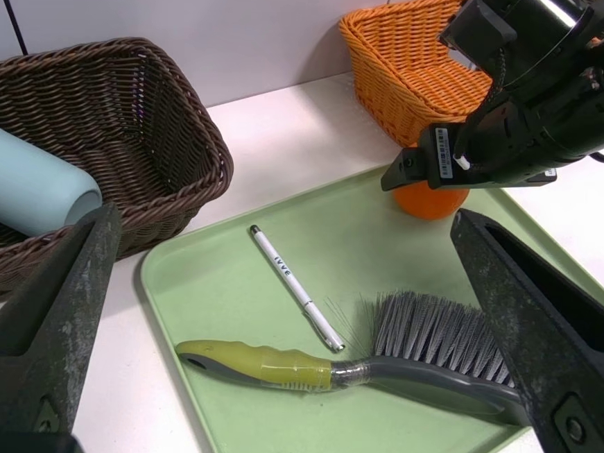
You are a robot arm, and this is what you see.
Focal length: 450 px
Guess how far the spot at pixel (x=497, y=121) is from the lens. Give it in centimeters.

32.4 centimeters

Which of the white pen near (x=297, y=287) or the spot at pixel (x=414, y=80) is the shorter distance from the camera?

The white pen near (x=297, y=287)

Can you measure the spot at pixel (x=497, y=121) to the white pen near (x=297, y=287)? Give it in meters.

0.196 meters

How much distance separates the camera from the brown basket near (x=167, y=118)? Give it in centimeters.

39.8 centimeters

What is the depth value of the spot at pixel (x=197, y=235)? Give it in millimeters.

401 millimeters

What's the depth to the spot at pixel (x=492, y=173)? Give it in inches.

13.5 inches

